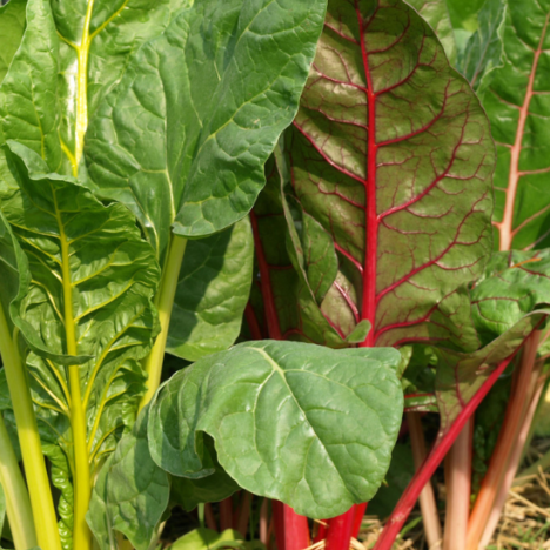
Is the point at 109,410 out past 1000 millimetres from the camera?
No.
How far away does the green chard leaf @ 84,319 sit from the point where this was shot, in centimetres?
Roughly 73.0 centimetres.
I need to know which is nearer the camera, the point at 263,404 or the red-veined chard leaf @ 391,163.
The point at 263,404.
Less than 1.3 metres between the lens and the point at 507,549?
Yes.
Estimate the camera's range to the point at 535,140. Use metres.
Roughly 0.889 metres.
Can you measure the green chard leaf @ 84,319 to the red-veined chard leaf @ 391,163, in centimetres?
Roughly 24.3 centimetres.
